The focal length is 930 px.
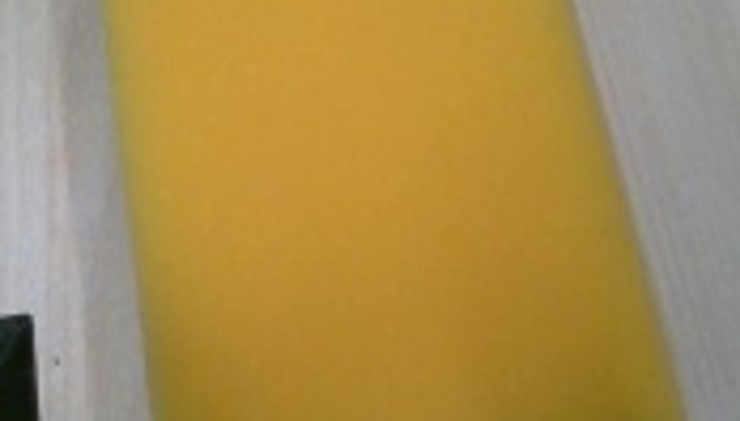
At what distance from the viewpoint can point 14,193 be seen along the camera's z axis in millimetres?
164

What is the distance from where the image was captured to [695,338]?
0.160 meters

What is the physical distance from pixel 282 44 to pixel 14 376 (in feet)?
0.234

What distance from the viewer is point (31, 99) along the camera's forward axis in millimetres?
171

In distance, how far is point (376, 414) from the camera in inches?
4.76

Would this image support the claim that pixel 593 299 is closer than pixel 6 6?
Yes

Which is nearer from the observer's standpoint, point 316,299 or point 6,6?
point 316,299

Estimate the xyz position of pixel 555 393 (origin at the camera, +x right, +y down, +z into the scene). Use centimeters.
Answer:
(2.4, 2.4, 12.3)

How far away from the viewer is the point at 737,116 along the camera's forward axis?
0.174m

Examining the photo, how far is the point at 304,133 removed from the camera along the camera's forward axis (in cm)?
13.4

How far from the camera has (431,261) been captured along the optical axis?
12.8 cm

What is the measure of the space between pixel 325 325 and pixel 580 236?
0.037m

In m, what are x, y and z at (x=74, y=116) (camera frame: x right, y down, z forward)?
(-0.055, -0.017, 0.170)

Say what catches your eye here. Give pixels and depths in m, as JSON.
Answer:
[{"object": "sponge", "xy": [367, 146], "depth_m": 0.133}]

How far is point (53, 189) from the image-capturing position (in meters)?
0.165

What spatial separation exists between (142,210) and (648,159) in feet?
0.302

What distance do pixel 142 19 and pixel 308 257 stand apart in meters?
0.045

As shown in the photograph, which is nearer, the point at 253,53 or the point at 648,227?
the point at 253,53
